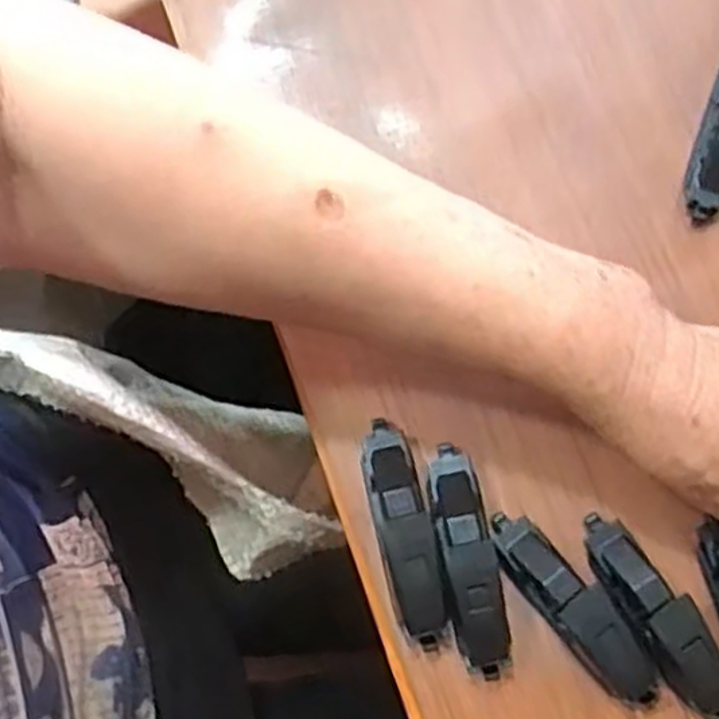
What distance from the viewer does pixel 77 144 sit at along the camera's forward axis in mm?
243

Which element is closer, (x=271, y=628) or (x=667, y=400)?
(x=667, y=400)

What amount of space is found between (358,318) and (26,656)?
176mm

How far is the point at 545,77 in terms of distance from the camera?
37.4 cm

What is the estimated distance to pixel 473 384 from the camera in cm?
34.8

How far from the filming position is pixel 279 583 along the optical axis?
0.530 metres

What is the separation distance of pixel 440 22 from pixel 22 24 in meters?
0.194

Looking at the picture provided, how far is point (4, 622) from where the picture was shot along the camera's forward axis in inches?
12.75

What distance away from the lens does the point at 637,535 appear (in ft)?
1.086

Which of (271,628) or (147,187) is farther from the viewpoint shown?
(271,628)

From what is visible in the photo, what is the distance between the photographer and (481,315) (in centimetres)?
27.3

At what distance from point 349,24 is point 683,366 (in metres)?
0.206

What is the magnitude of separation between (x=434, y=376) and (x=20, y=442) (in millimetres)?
198

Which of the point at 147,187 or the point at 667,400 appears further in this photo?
the point at 667,400

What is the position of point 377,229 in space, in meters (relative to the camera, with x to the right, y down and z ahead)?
(0.005, -0.038, 0.267)

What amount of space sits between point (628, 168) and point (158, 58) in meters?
0.201

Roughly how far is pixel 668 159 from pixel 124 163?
22.6 cm

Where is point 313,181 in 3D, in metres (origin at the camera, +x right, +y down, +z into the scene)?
(-0.013, -0.051, 0.259)

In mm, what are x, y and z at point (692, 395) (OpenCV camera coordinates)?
(106, 11, 281)

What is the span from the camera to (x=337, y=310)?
0.278 m

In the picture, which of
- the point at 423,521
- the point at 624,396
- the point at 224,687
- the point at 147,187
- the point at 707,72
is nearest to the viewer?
the point at 147,187

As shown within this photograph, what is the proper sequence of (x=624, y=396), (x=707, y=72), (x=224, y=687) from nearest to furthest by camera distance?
1. (x=624, y=396)
2. (x=707, y=72)
3. (x=224, y=687)

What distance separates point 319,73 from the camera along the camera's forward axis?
0.379 meters
